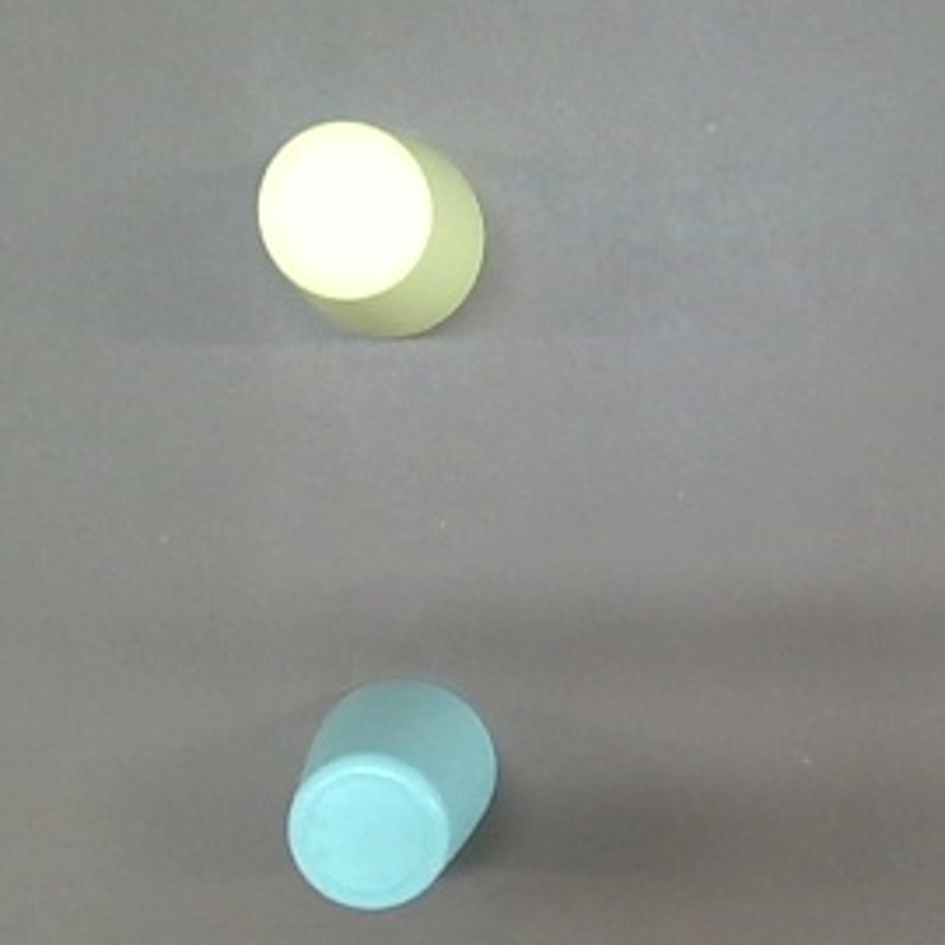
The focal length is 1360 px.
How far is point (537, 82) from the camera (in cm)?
50.8
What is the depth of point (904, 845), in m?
0.552
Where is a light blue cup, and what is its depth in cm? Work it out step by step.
Location: (397, 778)
Endpoints: (308, 753), (468, 833)
Apparent size = sqrt((468 - 308)^2 + (833 - 753)^2) = 179 px
Actual size ≈ 6.3 cm
Distance from the camera = focal length * actual size / apparent size = 1360 * 6.3 / 179 = 47.9 cm
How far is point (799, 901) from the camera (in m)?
0.556
